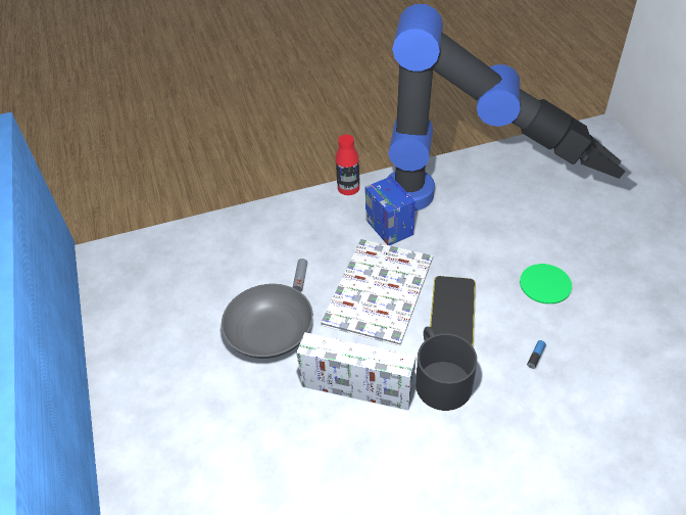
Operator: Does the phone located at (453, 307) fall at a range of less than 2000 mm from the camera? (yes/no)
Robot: Yes
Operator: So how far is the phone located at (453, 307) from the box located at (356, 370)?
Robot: 247 mm
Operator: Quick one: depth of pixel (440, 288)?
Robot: 1180 mm
